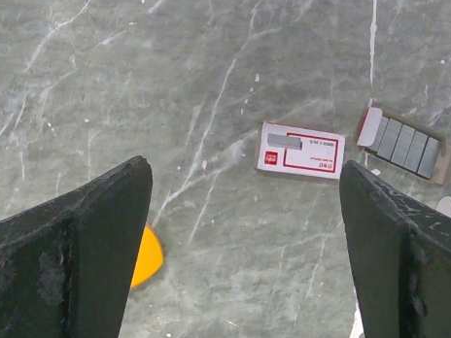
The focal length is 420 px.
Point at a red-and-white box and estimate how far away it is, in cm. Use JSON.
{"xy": [300, 151], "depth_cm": 33.3}
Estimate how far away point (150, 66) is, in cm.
33.4
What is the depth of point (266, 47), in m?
0.354
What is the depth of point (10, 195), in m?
0.305
